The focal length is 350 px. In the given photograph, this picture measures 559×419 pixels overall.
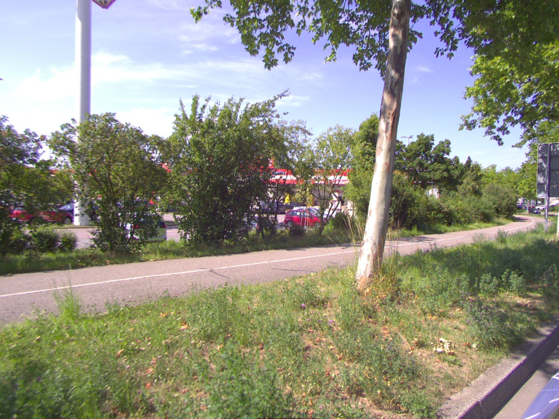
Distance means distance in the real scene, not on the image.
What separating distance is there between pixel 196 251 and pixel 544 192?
69.6 ft

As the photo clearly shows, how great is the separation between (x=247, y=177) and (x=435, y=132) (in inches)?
1188

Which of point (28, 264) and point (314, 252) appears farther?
point (314, 252)

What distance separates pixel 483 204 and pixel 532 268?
2845 cm

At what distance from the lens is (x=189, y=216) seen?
40.4ft

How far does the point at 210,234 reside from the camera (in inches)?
464

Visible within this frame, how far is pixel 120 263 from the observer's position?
843cm

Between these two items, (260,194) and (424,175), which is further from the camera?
(424,175)

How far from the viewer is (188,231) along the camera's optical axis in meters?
12.0

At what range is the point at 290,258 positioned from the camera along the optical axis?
374 inches

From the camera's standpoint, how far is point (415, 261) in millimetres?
8534

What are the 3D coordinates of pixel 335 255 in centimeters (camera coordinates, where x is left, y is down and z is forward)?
(-158, 126, 982)

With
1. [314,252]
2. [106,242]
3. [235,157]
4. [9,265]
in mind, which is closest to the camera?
[9,265]

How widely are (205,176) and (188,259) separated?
3344mm

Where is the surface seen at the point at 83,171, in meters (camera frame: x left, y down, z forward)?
(5.00, -0.94, 8.92)

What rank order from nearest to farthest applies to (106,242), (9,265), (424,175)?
(9,265), (106,242), (424,175)

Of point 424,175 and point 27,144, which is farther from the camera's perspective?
point 424,175

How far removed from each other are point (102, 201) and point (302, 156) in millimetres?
7791

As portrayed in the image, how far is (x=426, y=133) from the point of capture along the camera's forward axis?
36.2 meters

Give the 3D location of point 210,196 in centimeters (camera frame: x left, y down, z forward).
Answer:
(226, -40, 1136)

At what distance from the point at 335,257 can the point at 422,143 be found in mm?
29823

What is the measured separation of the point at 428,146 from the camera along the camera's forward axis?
33928 millimetres

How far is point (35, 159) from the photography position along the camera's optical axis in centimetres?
894
